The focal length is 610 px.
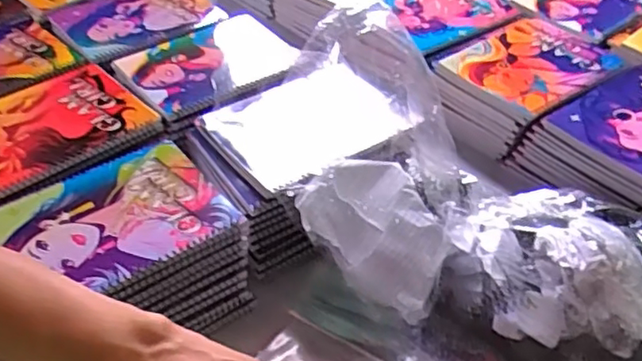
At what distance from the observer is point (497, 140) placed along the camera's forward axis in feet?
2.504

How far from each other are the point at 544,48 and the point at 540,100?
11.7 cm

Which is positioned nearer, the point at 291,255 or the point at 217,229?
the point at 217,229

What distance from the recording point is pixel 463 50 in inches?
31.71

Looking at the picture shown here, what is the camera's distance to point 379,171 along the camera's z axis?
0.587 meters

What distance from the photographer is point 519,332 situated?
0.548 metres

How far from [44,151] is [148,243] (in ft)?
0.545

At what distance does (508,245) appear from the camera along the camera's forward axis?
58.0cm

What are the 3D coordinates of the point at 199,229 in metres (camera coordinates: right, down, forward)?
(-0.107, 0.043, 0.539)

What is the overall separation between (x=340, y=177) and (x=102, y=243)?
0.218 meters

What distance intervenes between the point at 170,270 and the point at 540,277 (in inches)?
12.83

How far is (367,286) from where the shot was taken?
1.853 ft

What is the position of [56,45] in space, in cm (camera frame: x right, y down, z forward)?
(-33.4, -17.0, 76.1)

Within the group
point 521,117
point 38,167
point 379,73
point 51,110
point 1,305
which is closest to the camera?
point 1,305

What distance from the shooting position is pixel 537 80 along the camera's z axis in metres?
0.756

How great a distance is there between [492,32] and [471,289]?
406 mm

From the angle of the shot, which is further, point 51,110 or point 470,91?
point 470,91

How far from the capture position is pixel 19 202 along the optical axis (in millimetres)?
555

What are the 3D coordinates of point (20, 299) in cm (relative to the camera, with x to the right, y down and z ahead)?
(-16.1, 6.4, 32.5)

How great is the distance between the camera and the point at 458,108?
0.778 metres

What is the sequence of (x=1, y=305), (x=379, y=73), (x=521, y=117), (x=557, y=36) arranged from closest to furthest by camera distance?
1. (x=1, y=305)
2. (x=379, y=73)
3. (x=521, y=117)
4. (x=557, y=36)

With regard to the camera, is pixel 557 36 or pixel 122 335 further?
pixel 557 36

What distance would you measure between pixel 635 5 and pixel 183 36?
2.113 ft
